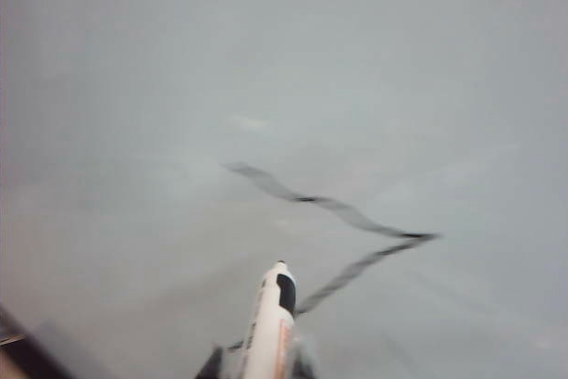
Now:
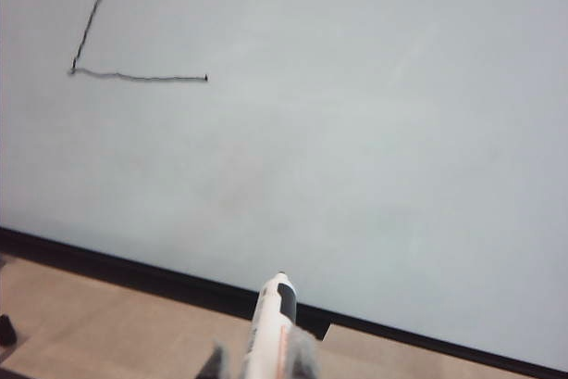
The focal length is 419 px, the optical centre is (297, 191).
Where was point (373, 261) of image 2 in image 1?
out of view
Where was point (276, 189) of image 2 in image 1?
out of view
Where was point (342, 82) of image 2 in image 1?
out of view
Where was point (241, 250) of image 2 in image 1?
out of view
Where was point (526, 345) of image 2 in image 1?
out of view
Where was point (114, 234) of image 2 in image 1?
out of view
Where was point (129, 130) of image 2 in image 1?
out of view
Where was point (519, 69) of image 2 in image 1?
out of view
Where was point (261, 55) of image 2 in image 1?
out of view
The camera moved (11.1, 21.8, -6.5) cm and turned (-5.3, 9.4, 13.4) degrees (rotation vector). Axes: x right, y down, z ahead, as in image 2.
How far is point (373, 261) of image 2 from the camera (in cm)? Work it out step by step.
Same point in image 1: out of view, so can't triangulate
Estimated depth ≈ 36.8 cm
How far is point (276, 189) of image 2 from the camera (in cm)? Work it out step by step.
Same point in image 1: out of view, so can't triangulate
Estimated depth ≈ 37.0 cm
